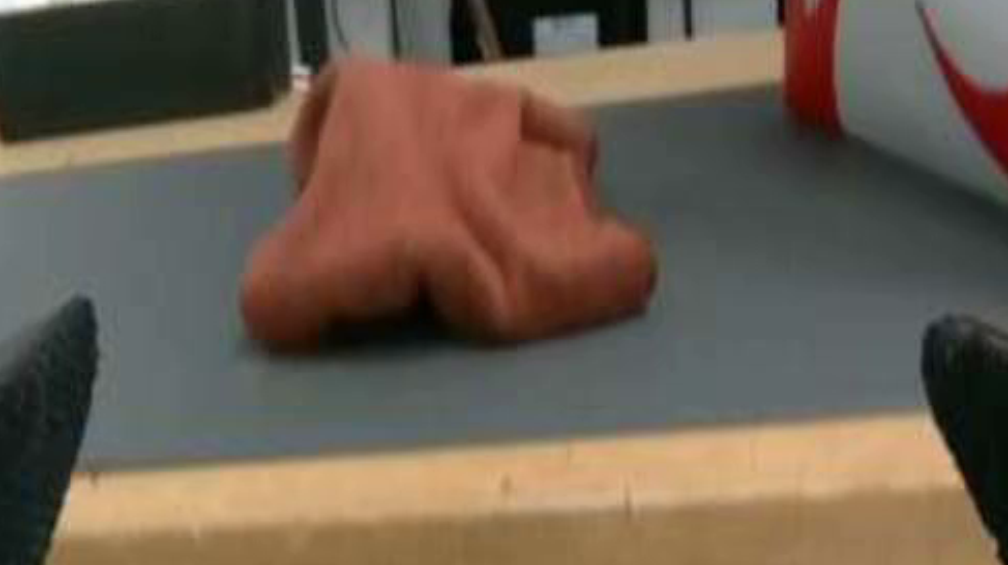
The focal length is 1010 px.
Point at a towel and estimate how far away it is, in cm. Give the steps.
Position in the image: (439, 210)
Edges: (436, 66), (450, 327)
Span in the image = √((450 - 436)² + (327 - 66)²) = 261 px
Real span ≈ 8.6 cm
Depth = focal length × real span / span in the image = 1010 × 8.6 / 261 = 33.3 cm
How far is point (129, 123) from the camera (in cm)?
84.8
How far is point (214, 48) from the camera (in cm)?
83.0
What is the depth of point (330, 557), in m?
0.238
